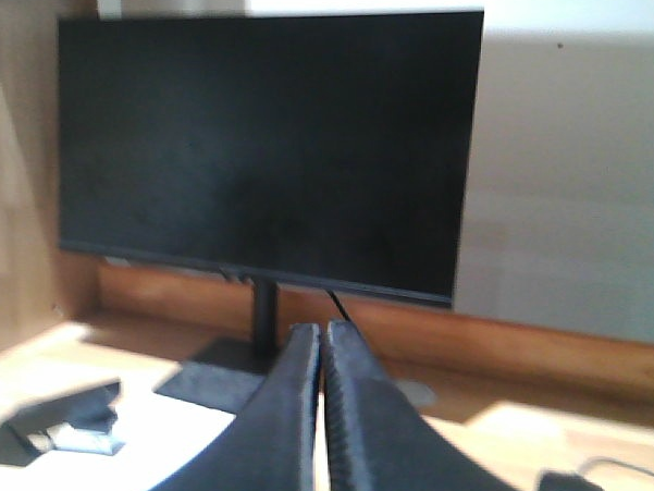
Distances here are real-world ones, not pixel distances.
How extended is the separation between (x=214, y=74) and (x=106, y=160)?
0.193m

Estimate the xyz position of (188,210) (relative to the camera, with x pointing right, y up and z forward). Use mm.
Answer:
(-174, 44, 674)

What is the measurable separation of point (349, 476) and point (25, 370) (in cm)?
79.3

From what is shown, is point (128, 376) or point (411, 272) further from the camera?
point (128, 376)

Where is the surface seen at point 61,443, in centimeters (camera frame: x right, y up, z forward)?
(-26.7, -20.0, 55.0)

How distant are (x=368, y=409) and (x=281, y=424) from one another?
0.044ft

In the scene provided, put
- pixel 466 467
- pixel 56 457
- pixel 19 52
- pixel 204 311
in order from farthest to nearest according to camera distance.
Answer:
pixel 204 311
pixel 19 52
pixel 56 457
pixel 466 467

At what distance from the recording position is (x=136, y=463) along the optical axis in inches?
21.66

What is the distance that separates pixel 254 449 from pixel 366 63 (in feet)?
1.831

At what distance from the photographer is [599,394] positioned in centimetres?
74.2

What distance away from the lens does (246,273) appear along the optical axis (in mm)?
664

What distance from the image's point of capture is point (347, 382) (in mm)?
90

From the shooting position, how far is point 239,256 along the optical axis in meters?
0.662

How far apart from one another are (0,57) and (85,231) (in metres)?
0.251

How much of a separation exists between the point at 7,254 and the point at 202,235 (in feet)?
0.994

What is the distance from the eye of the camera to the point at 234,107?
24.98 inches

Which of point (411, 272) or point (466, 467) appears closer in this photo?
point (466, 467)

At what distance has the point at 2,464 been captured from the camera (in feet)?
1.767

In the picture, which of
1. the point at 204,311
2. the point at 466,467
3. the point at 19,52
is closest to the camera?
the point at 466,467

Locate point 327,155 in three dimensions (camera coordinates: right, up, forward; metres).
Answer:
(0.000, 0.102, 0.607)

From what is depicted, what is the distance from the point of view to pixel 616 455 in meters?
0.614

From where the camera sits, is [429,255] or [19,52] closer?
[429,255]

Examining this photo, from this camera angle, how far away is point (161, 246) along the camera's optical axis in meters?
0.695
